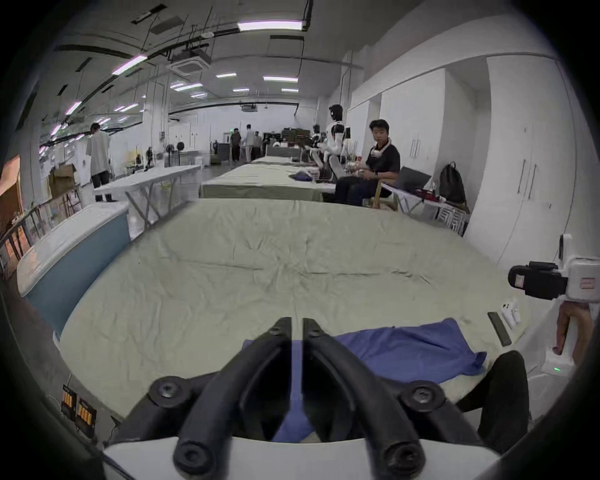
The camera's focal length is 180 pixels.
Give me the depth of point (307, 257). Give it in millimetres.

600 millimetres

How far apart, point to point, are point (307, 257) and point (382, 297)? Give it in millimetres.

274 millimetres

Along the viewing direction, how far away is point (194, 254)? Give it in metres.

0.534 metres

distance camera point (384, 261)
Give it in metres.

0.626 metres

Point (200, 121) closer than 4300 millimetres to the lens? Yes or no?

no

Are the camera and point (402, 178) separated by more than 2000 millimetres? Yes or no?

no

